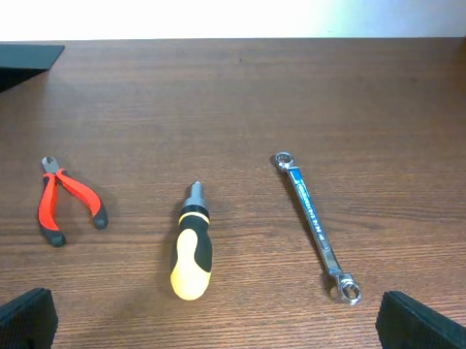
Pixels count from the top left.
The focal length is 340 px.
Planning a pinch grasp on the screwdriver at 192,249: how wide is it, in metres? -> Close to 0.024 m.
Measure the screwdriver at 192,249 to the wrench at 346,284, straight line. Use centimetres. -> It comes to 11.6 cm.
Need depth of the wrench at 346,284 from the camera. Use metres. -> 0.245 m, roughly.
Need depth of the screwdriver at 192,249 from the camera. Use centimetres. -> The depth is 23.5 cm.
